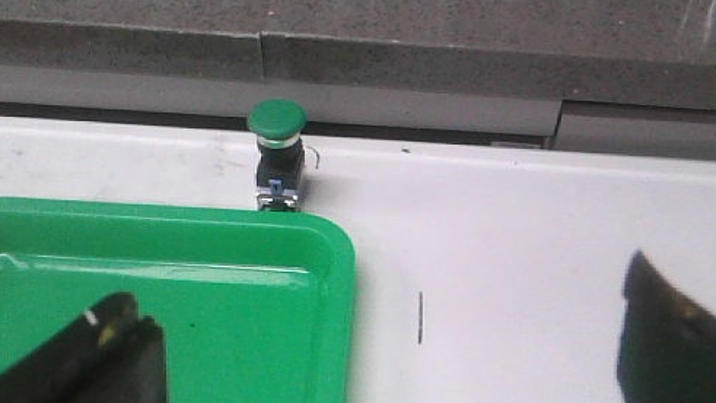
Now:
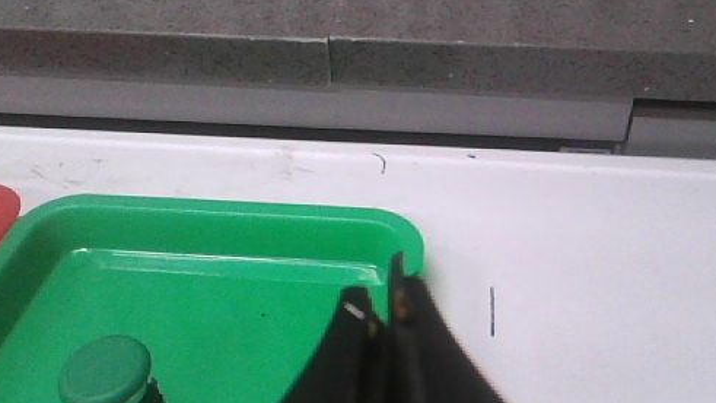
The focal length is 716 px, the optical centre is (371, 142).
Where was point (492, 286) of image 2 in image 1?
[421, 291]
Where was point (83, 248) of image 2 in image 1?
[4, 253]
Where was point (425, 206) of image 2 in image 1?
[357, 205]
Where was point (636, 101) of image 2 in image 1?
[565, 101]
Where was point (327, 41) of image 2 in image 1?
[259, 37]
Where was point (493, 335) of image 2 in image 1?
[420, 342]
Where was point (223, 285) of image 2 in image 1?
[152, 293]
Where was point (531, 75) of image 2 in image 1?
[464, 75]
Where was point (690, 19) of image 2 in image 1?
[620, 21]
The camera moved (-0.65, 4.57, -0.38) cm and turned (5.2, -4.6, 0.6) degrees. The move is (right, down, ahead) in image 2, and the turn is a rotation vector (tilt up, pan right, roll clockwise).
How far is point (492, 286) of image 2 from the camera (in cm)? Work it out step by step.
Match in image 1: (421, 291)
Lens distortion: small
Without the rotation = (421, 291) rotated by (-5.2, 4.6, -0.6) degrees = (483, 361)
Shift in y = 361 - 286 = 75 px
Pixels from centre = 361 - 142 = 219 px
Depth = (focal length · move down - pixels from centre · move ahead) / shift = (716 · 4.57 - 219 · (-0.38)) / 75 = (3272.12 - (-83.22)) / 75 = 3355.34 / 75 = 44.7 cm
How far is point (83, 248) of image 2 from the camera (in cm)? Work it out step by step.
Match in image 1: (4, 253)
Lens distortion: small
Without the rotation = (4, 253) rotated by (-5.2, 4.6, -0.6) degrees = (69, 319)
Shift in y = 319 - 248 = 71 px
Pixels from centre = 319 - 142 = 177 px
Depth = (focal length · move down - pixels from centre · move ahead) / shift = (716 · 4.57 - 177 · (-0.38)) / 71 = (3272.12 - (-67.26)) / 71 = 3339.38 / 71 = 47.0 cm
